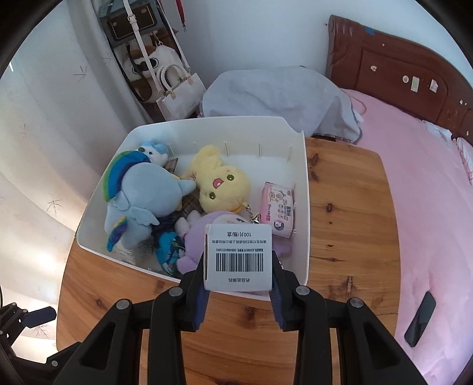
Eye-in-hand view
(1) Relative to the white bin at 306,207, tell me if the yellow plush at 222,181 is right or left in the image.
[A] left [B] right
Solution: [A] left
(2) choose one, left or right: which side of the purple plush at 195,237 is the pink tissue pack on in the picture?
[A] left [B] right
Solution: [B] right
(3) Relative to the blue rainbow plush at 145,189, how far left/right, up/down and forward/back is the yellow plush at 222,181, using the camera's directions?
[A] right: 9.0 cm, up: 1.3 cm, forward: 3.8 cm [B] left: 9.0 cm, up: 1.3 cm, forward: 3.8 cm
Solution: [A] right: 9.0 cm, up: 1.3 cm, forward: 3.8 cm
(4) Which is it in the photo: is the small white barcode box at 238,256 to the left or to the right of the blue rainbow plush at 145,189?
[A] left [B] right
Solution: [B] right
(5) Does the blue rainbow plush at 145,189 need to move down or up in the image so that it reaches the small white barcode box at 238,256?
[A] down [B] up
Solution: [A] down
(6) Estimate the width of the small white barcode box at 238,256: is it below 8 cm?
[A] No [B] Yes
Solution: [B] Yes
(7) When the small white barcode box at 238,256 is the comparison point, does the blue rainbow plush at 145,189 sit farther from the camera or closer to it?
[A] farther [B] closer
Solution: [A] farther
